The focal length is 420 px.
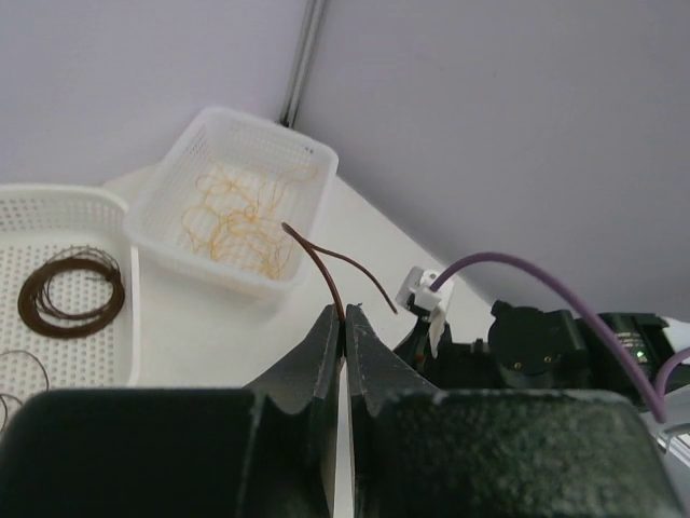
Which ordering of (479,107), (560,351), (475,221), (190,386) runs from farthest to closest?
(475,221) → (479,107) → (190,386) → (560,351)

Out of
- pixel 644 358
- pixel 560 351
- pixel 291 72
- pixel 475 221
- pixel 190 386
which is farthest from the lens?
pixel 291 72

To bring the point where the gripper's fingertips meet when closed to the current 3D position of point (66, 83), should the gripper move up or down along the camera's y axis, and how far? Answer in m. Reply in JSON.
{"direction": "up", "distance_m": 0.265}

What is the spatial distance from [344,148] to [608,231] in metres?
0.565

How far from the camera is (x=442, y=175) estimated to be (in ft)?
2.805

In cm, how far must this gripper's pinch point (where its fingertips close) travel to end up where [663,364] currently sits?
34.0

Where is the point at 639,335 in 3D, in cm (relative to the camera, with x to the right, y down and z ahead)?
(25.6, 6.1, 36.6)

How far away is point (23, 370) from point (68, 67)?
15.69 inches

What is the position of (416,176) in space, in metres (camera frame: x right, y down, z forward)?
(0.146, -0.188, 0.894)

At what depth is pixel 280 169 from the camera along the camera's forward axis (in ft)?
2.795

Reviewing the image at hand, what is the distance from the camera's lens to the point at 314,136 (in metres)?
1.020

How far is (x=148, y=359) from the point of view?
1.918 ft

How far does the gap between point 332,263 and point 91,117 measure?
0.450 meters

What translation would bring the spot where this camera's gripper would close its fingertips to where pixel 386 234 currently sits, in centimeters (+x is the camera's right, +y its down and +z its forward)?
(8.2, -8.1, 73.1)

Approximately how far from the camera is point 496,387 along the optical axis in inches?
14.95

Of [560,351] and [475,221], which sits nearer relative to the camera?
[560,351]

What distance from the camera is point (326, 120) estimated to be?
0.973 m

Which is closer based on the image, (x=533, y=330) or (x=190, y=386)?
(x=533, y=330)

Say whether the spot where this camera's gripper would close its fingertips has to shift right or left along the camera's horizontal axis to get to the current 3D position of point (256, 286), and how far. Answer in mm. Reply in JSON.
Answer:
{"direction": "left", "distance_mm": 133}

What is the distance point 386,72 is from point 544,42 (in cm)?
29.3

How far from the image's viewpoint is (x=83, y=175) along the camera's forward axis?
69.6cm

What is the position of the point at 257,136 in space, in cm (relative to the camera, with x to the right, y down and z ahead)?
(-17.5, -25.0, 81.7)

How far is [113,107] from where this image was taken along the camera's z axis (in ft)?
2.135

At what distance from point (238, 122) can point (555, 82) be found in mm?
550

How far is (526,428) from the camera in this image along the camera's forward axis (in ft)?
0.104

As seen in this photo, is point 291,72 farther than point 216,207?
Yes

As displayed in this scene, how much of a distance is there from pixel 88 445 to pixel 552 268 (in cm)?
87.6
